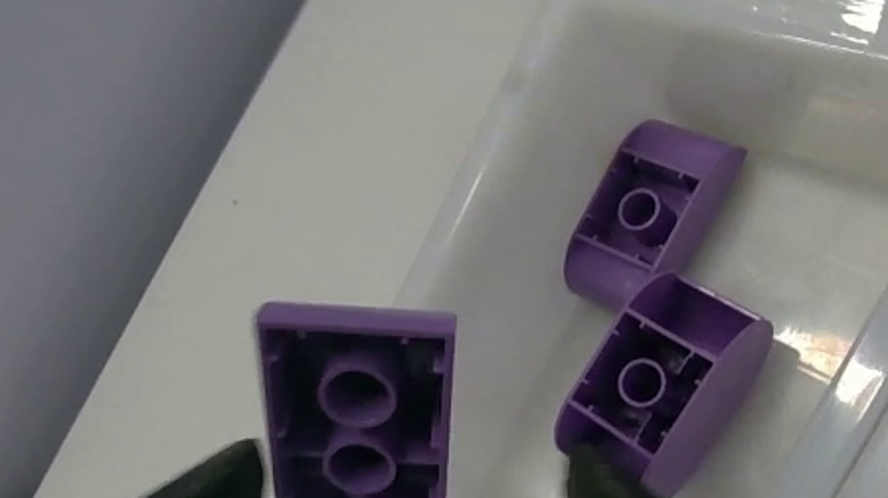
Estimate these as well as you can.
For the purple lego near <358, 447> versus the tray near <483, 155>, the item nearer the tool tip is the purple lego.
